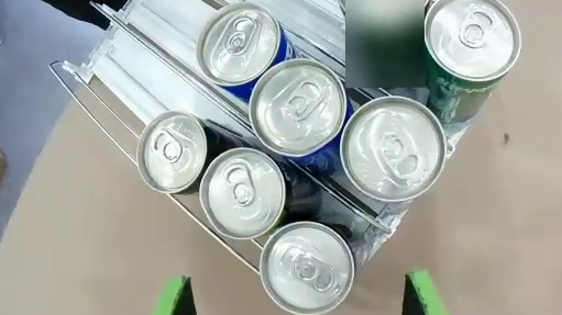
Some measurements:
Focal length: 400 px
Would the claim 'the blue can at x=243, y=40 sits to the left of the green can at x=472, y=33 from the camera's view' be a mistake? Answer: no
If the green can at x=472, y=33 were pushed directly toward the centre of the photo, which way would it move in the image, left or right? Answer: left
